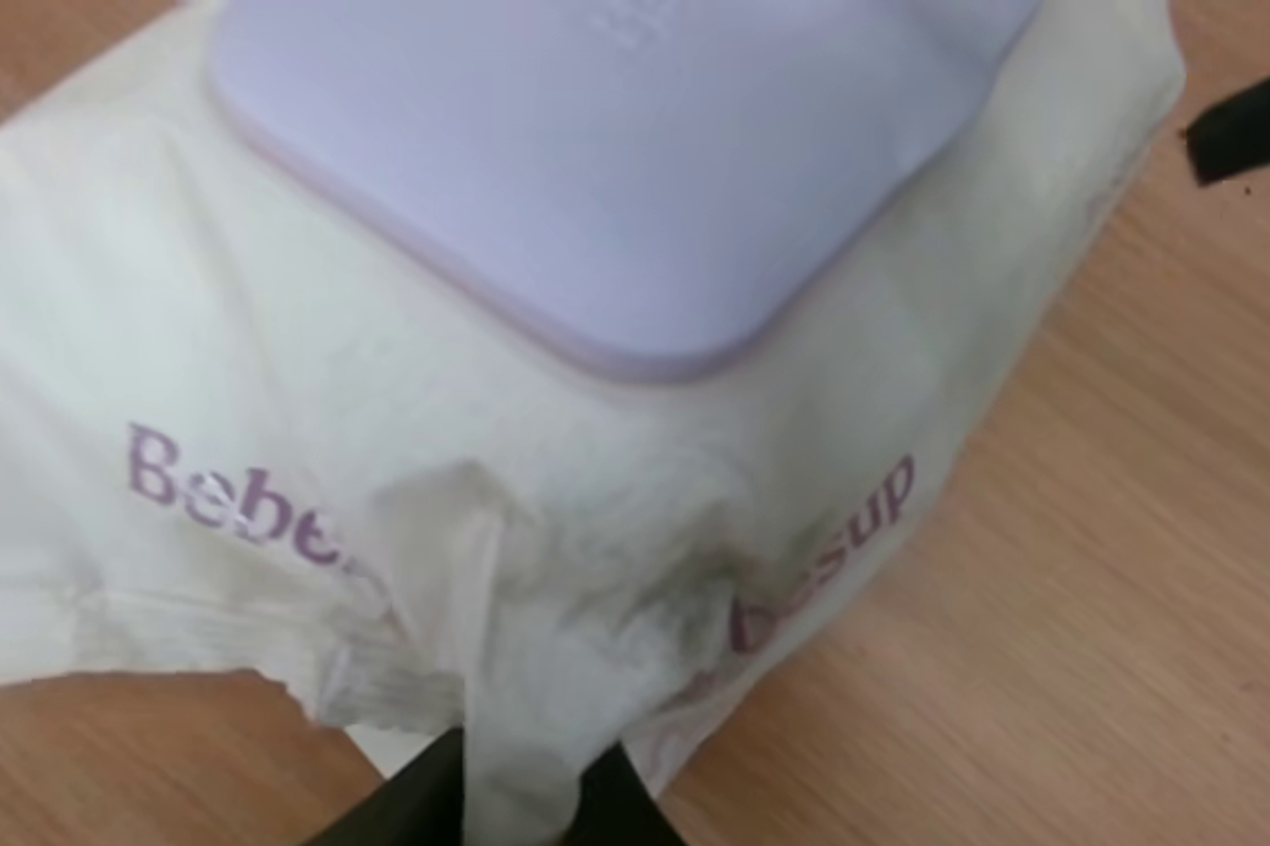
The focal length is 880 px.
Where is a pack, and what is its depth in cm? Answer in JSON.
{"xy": [228, 384], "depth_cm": 9.5}
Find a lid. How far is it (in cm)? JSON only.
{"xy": [610, 159], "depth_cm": 8.9}
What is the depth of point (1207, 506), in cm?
18.9
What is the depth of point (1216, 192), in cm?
22.9
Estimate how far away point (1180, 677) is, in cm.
17.1
